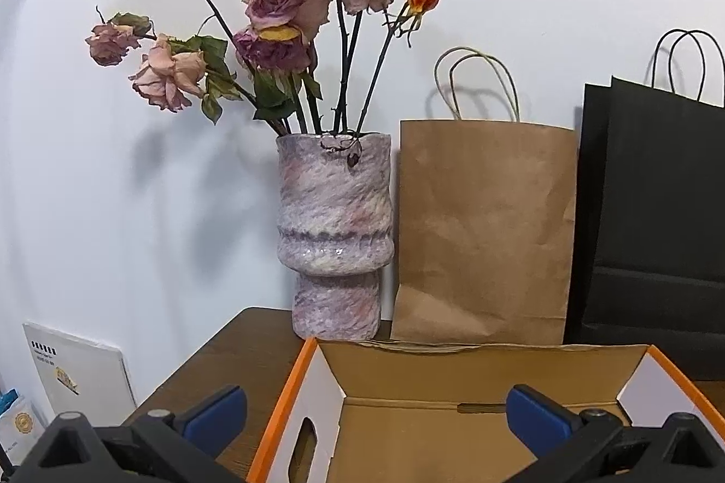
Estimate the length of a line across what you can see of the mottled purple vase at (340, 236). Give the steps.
Actual span ≈ 12.3 cm
Edges: (279, 237), (391, 236)
Span in the image = sqrt((391 - 279)^2 + (237 - 236)^2) = 112 px
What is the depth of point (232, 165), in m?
0.541
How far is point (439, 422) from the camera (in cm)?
34.9
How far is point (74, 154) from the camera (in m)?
0.586
